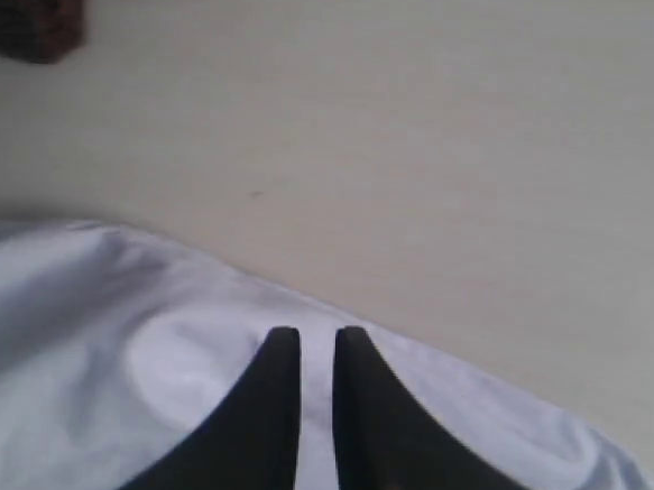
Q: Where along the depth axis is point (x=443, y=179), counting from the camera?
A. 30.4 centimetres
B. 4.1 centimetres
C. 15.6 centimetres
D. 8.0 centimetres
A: A
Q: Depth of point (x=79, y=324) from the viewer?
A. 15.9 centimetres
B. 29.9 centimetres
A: B
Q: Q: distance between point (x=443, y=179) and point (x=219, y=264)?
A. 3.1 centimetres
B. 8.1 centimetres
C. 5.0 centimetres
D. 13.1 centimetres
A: D
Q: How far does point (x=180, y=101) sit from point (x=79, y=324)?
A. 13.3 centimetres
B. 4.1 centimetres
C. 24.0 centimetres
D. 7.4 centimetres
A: A
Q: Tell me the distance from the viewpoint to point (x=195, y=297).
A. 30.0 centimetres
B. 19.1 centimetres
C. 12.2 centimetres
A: A
